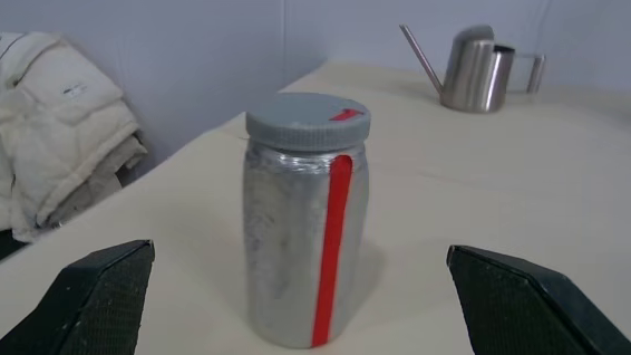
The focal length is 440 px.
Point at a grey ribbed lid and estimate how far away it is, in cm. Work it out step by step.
Location: (298, 122)
Edges: (246, 122), (369, 122)
Apparent size = 369 - 246 = 123 px
True size ~ 4.8 cm
Distance from the camera = focal length * true size / apparent size = 440 * 4.8 / 123 = 17.2 cm
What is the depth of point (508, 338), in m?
0.080
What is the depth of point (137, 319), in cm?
9.2
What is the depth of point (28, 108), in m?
0.750
